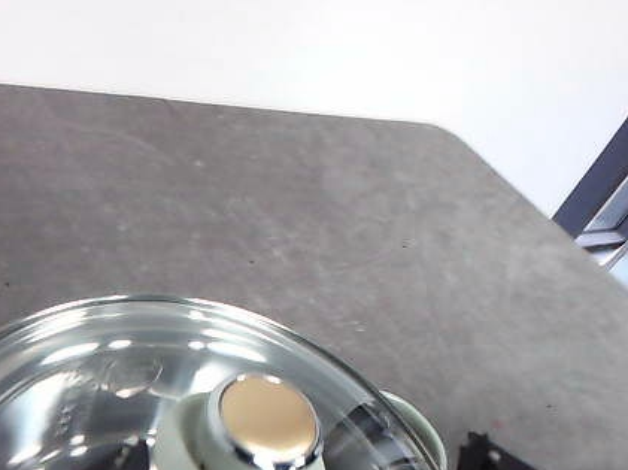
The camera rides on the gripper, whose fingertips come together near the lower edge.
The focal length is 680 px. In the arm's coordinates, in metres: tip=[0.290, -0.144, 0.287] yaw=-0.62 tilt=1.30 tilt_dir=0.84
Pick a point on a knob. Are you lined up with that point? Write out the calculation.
Knob: at (254, 439)
Going straight down, the gripper lands: below the picture
Offset right in the picture ≈ 0.012 m
Offset up in the picture ≈ 0.080 m
Picture right, in the arm's axes = (cos(yaw), sin(yaw)) = (cos(-0.62), sin(-0.62)) = (0.814, -0.581)
Picture up, in the arm's axes = (-sin(yaw), cos(yaw)) = (0.581, 0.814)
Move = offset right × picture right + offset up × picture up = 0.012 × (0.814, -0.581) + 0.080 × (0.581, 0.814) = (0.056, 0.058) m
Goal = tip + move = (0.290, -0.144) + (0.056, 0.058) = (0.346, -0.086) m
Distance to move = √(0.056² + 0.058²) = 0.081 m
Lined up (within 0.02 m)? 0.081 ≥ 0.02, so no
